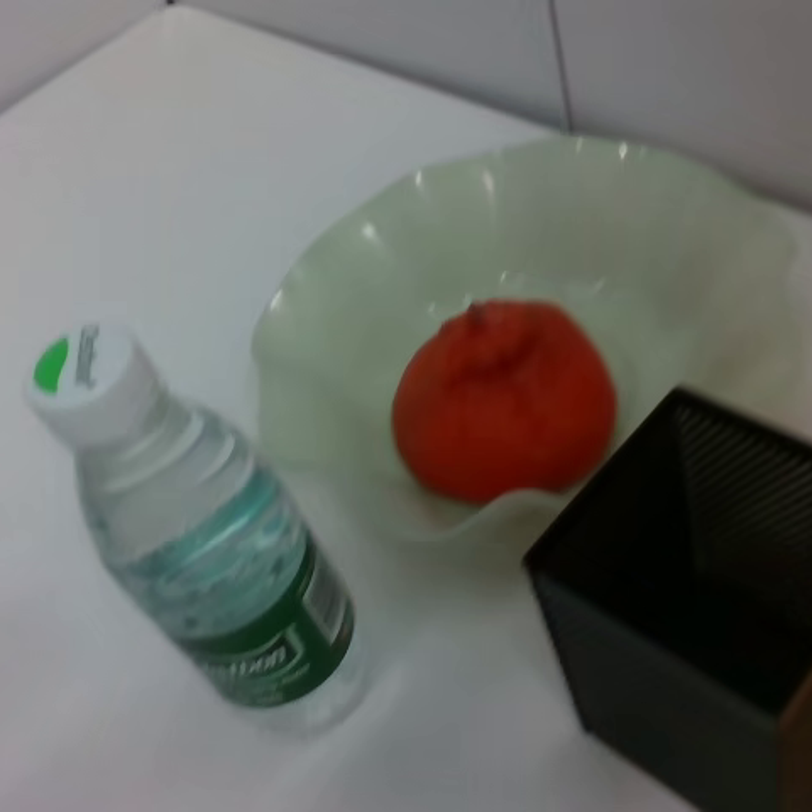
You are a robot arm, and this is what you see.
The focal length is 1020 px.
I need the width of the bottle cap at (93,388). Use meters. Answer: 0.031
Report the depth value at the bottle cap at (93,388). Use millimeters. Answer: 261
